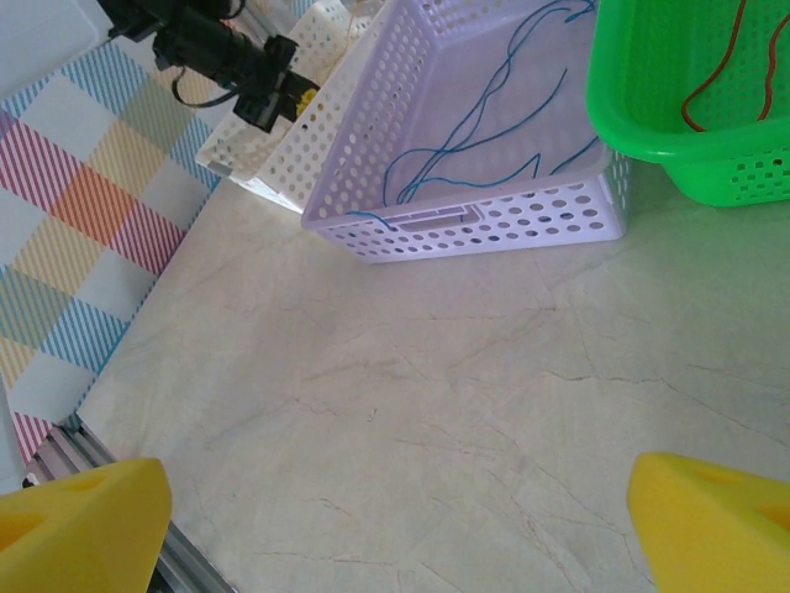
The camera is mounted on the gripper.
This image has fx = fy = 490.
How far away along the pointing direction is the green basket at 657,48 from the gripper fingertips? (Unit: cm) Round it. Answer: 30
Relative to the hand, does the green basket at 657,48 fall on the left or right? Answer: right
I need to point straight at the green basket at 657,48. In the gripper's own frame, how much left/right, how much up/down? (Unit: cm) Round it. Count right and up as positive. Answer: (18, 8)
